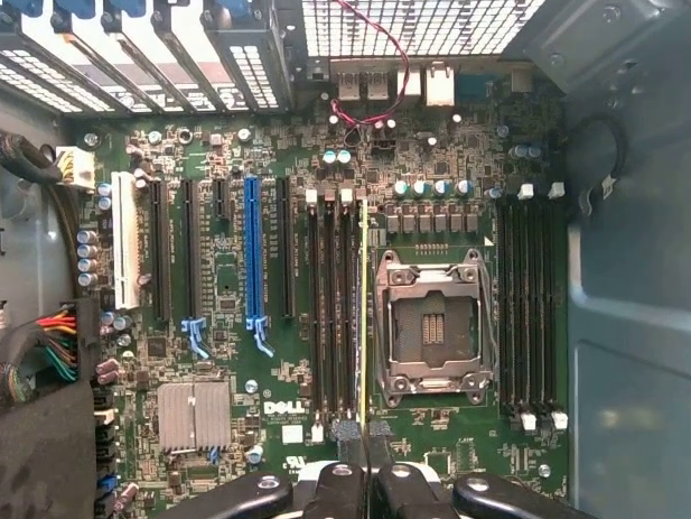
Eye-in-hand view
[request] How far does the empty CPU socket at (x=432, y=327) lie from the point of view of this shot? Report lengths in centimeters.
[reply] 29.3 centimeters
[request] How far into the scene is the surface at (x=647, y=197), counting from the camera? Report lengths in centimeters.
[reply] 22.5 centimeters
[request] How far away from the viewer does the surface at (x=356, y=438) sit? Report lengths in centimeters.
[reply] 12.3 centimeters
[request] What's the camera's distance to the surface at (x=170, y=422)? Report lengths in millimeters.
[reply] 281 millimeters
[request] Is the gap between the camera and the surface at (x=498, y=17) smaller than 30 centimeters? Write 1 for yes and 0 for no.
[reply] 1
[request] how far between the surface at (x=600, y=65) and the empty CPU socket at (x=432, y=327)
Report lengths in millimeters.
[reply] 173 millimeters
